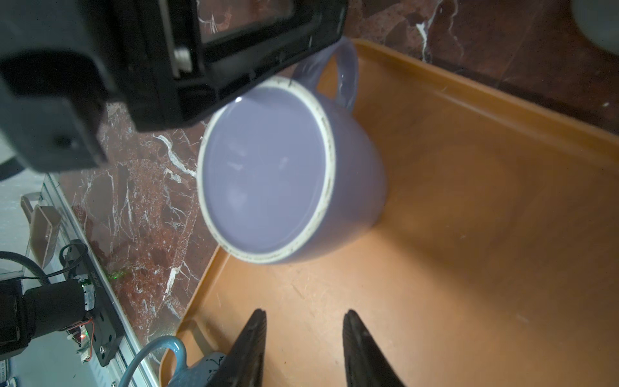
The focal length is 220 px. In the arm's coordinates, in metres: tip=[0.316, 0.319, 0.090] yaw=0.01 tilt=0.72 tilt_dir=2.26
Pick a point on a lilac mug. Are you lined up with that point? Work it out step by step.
Lilac mug: pixel (293, 184)
Spot straight below the gripper: (348, 274)
Offset right in the picture ≈ 0.003 m
Offset up in the picture ≈ 0.054 m
Picture right, in the arm's axes = (cos(yaw), sin(yaw)) = (cos(0.01), sin(0.01)) = (1.000, 0.010)
Picture up, in the arm's axes = (-sin(yaw), cos(yaw)) = (-0.010, 1.000)
Move = offset right · picture right + offset up · picture up = 0.003 · (1.000, 0.010) + 0.054 · (-0.010, 1.000) = (0.002, 0.054) m
Target = tip + move = (0.316, 0.319) + (0.002, 0.054) = (0.318, 0.373) m
Length of the move = √(0.002² + 0.054²) = 0.054 m
Lined up (within 0.02 m)? 0.054 ≥ 0.02, so no
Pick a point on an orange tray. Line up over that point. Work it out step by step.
Orange tray: pixel (478, 282)
Spot straight below the gripper: (348, 274)
Offset right in the picture ≈ 0.077 m
Offset up in the picture ≈ 0.005 m (measured parallel to the ground, though from here the point appears below the landing spot)
Picture right, in the arm's axes = (cos(yaw), sin(yaw)) = (cos(0.01), sin(0.01)) = (1.000, 0.010)
Picture up, in the arm's axes = (-sin(yaw), cos(yaw)) = (-0.010, 1.000)
Move = offset right · picture right + offset up · picture up = 0.077 · (1.000, 0.010) + 0.005 · (-0.010, 1.000) = (0.077, 0.006) m
Target = tip + move = (0.316, 0.319) + (0.077, 0.006) = (0.393, 0.325) m
Length of the move = √(0.077² + 0.006²) = 0.077 m
Lined up before the move (within 0.02 m)? 0.077 ≥ 0.02, so no
